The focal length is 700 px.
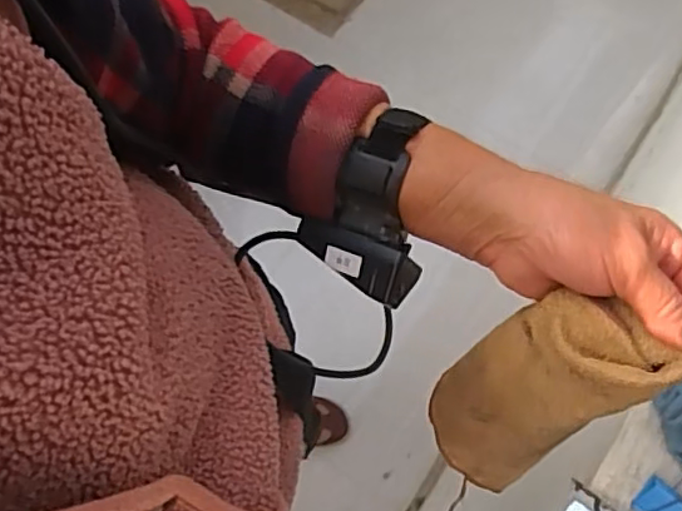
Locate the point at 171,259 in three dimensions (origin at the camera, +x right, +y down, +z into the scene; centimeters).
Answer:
(-6.9, 0.2, 28.2)

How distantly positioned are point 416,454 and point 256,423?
0.92 meters

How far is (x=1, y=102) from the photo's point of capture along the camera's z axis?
0.18 m

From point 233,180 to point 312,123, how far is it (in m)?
0.06

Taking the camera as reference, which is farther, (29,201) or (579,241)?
(579,241)

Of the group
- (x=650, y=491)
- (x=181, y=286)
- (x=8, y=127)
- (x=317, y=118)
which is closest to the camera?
(x=8, y=127)

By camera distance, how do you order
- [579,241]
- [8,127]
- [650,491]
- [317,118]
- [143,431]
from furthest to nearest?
[650,491] > [317,118] > [579,241] > [143,431] > [8,127]

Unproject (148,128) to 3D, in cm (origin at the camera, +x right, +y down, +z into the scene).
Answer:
(-8.1, -5.4, 29.3)

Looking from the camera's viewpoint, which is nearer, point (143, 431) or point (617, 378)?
point (143, 431)

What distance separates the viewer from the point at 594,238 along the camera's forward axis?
0.31 metres

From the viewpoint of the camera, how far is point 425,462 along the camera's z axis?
1163 mm

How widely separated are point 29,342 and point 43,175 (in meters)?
0.05

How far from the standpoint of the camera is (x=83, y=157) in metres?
0.20

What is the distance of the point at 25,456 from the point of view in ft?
0.60

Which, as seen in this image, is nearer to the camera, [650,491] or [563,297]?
[563,297]

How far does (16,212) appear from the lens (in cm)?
18.6

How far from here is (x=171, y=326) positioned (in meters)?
0.26

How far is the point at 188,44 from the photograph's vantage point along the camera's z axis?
34.4 cm

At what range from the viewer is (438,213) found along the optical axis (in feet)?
1.10

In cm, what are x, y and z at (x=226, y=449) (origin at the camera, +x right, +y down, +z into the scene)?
(-4.9, 8.3, 29.7)

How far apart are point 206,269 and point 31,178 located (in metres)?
0.12

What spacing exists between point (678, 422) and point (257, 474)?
29.7 cm

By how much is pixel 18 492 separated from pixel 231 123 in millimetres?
214
